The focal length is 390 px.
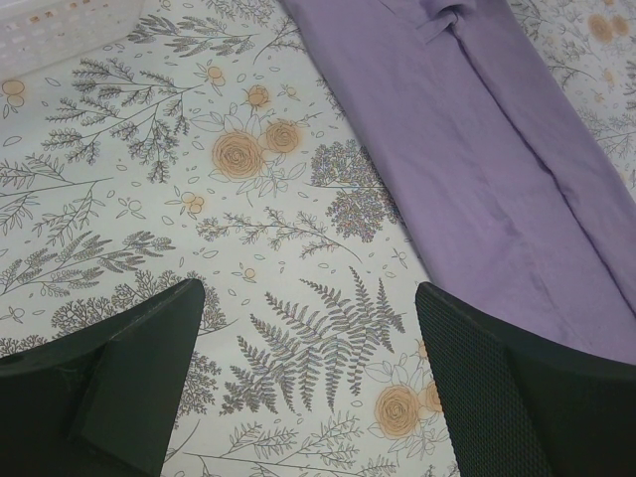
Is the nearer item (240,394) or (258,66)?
(240,394)

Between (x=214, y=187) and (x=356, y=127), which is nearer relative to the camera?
(x=214, y=187)

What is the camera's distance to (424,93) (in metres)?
0.364

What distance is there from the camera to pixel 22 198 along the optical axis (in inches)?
9.98

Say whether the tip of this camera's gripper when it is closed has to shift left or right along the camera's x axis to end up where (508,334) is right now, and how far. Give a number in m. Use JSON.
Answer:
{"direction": "right", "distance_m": 0.048}

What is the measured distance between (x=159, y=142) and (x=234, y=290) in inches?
4.83

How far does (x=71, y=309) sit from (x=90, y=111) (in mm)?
140

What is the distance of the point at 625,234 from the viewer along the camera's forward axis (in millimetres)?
420

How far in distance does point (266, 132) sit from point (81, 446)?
0.274 m

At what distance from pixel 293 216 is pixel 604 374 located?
0.258m

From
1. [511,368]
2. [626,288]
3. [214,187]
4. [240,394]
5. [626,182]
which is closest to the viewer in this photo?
[511,368]

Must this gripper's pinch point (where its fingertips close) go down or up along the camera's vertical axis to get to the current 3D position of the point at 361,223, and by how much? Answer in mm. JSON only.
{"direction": "up", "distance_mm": 34}

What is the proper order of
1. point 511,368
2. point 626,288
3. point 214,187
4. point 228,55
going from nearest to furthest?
point 511,368 < point 214,187 < point 228,55 < point 626,288

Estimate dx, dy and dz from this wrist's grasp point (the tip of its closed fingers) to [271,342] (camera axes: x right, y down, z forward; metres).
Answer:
(-0.027, 0.056, 0.137)

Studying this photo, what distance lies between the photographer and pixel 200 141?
0.297 meters

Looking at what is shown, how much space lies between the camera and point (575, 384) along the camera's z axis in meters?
0.059

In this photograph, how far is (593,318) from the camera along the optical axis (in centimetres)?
38.8

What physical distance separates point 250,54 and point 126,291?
214 millimetres

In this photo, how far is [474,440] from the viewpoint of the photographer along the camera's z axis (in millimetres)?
95

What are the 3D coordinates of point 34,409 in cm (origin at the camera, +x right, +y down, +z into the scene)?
(-4.3, 2.6, 6.0)

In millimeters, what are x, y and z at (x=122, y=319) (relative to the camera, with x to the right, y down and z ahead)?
(-49, 20, 100)

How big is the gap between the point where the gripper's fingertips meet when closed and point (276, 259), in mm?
151

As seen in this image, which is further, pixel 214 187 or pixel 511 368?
pixel 214 187

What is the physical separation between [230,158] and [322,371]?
0.582 feet

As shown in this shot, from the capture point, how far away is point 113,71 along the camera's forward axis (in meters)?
0.287

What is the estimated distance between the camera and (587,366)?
6.9 cm

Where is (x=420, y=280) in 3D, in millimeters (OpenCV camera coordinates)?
(95, 33, 335)
